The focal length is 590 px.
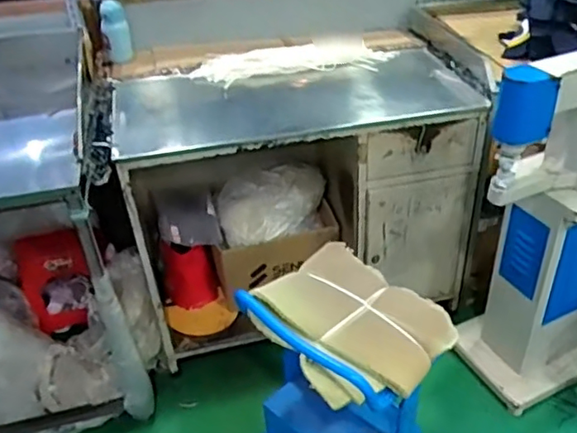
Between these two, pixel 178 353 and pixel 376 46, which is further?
pixel 376 46

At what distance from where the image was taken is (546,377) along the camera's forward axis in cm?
161.4

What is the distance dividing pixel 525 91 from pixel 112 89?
1.37 metres

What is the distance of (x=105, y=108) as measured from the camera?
1.98 meters

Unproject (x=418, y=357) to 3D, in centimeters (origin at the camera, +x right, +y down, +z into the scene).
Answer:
(25.7, 27.7, 113.0)

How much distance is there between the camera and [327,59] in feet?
6.28

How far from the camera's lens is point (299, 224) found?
1.90 metres

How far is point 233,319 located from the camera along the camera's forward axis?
1.96 meters

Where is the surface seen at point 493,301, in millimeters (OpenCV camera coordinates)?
(606, 252, 1688)

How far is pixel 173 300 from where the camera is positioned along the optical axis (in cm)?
192.9

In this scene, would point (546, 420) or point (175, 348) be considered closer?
point (546, 420)

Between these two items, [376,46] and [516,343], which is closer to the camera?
[516,343]

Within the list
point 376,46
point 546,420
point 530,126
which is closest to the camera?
point 530,126

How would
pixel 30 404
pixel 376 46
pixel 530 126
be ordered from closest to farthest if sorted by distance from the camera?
pixel 530 126 → pixel 30 404 → pixel 376 46

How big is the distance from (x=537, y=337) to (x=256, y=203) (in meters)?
0.91

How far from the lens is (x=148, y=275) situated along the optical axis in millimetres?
1692

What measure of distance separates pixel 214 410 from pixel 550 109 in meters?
1.18

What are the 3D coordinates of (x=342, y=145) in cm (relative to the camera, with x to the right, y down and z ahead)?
(16.6, -21.6, 180.1)

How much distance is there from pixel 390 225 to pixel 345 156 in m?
0.27

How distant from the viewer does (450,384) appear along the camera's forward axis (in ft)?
5.50

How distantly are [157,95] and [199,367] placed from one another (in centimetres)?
88.0

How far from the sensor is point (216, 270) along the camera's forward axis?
6.428ft

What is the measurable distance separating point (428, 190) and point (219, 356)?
861 mm
